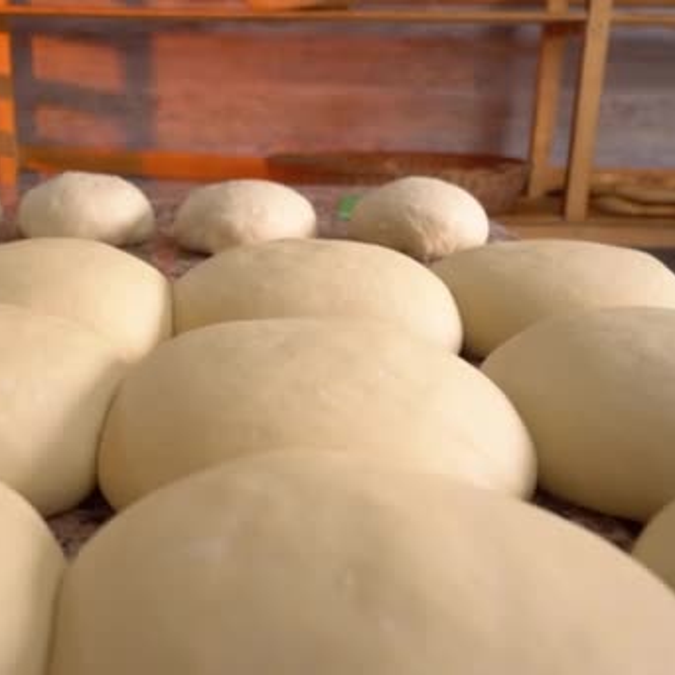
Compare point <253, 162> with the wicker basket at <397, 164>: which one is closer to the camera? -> The wicker basket at <397, 164>
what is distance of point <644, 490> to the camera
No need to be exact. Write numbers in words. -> Eighty-three centimetres
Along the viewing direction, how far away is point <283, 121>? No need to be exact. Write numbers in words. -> Two hundred thirty-two centimetres
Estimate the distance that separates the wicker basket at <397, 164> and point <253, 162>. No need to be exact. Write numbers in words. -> Forty-two centimetres
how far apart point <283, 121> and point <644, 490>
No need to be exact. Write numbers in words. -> One hundred sixty centimetres
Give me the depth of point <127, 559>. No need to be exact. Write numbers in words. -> Seventy centimetres
